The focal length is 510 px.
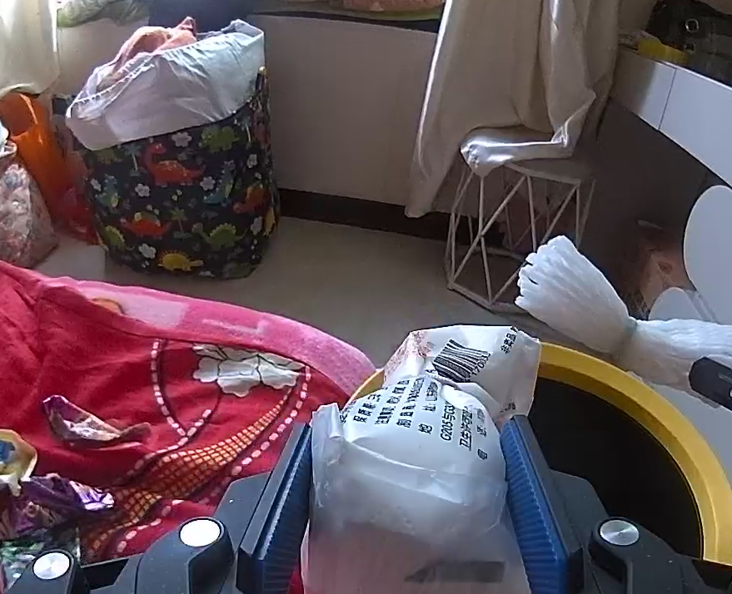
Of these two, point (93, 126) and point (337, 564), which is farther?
point (93, 126)

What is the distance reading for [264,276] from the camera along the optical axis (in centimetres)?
135.8

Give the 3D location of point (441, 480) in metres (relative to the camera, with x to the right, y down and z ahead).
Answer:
(0.015, 0.038, 0.101)

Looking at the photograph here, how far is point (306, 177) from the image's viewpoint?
60.59 inches

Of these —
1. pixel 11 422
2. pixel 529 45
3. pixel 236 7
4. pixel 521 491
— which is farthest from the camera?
pixel 236 7

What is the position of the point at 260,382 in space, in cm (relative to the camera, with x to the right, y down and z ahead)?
(-7.3, 5.8, 34.2)

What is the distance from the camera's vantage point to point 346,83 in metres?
1.366

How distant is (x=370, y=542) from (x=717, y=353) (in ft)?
0.738

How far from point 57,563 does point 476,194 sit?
133.4 cm

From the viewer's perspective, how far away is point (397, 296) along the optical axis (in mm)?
1343

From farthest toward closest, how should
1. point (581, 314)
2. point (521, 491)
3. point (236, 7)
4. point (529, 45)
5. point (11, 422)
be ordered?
point (236, 7) → point (529, 45) → point (11, 422) → point (581, 314) → point (521, 491)

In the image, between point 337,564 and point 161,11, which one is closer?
point 337,564

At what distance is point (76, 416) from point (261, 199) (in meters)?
1.086

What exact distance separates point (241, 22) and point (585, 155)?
939 mm

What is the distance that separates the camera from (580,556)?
6.8 centimetres

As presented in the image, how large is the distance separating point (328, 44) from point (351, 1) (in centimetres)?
14.0

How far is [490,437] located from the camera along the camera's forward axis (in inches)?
4.44

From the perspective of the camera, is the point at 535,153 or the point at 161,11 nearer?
the point at 535,153

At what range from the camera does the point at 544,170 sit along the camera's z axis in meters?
1.092

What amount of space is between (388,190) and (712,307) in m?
1.060

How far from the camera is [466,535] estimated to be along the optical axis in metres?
0.095

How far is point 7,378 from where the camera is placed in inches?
11.71

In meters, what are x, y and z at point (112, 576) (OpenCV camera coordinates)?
(-0.045, 0.048, 0.072)
